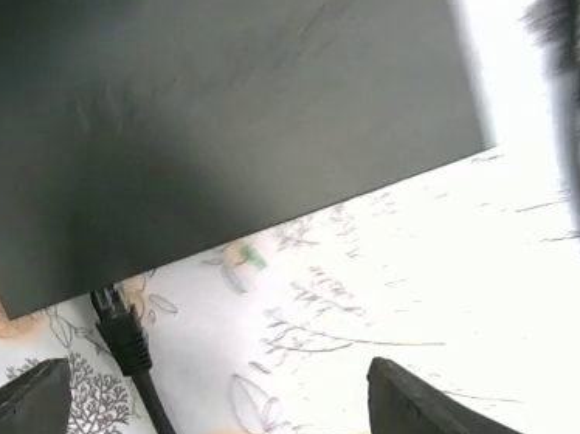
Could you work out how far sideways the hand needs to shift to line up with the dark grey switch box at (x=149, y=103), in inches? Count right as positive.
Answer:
-0.8
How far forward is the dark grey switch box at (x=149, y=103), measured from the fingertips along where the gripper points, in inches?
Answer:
2.9
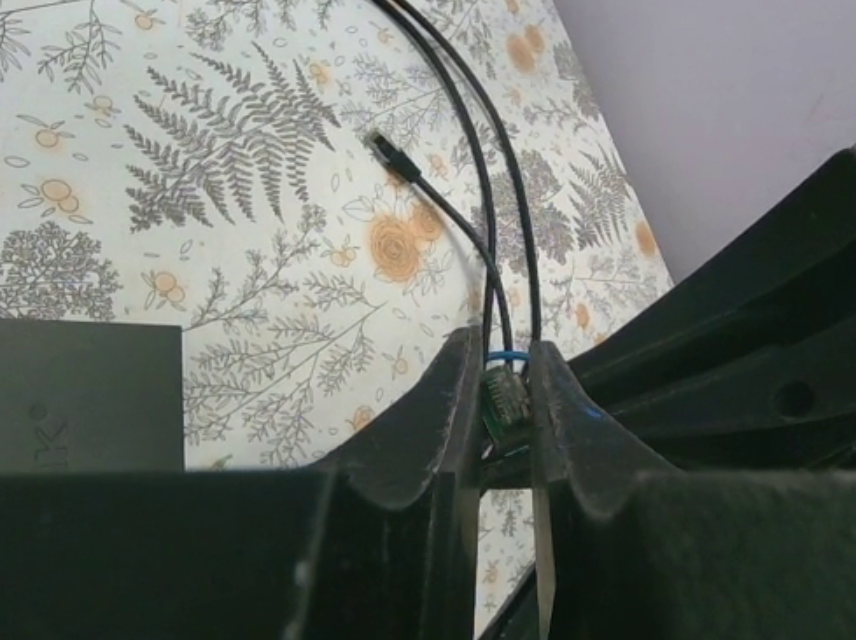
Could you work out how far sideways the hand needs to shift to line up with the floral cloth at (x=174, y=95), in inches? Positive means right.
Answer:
-7.0
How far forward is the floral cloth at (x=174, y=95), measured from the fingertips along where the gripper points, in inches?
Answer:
8.4
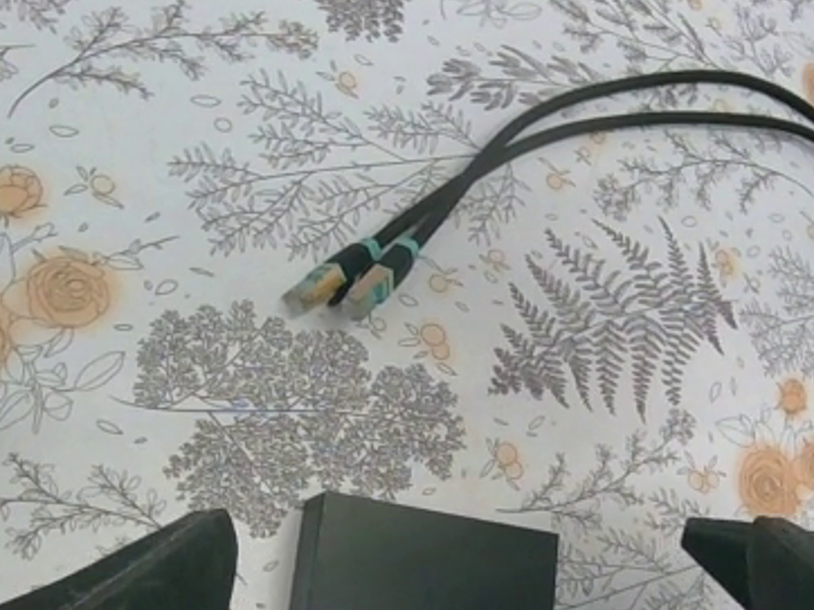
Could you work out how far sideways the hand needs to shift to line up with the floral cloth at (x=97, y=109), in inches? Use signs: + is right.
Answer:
-5.9
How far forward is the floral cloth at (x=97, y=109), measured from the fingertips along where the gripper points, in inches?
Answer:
8.7
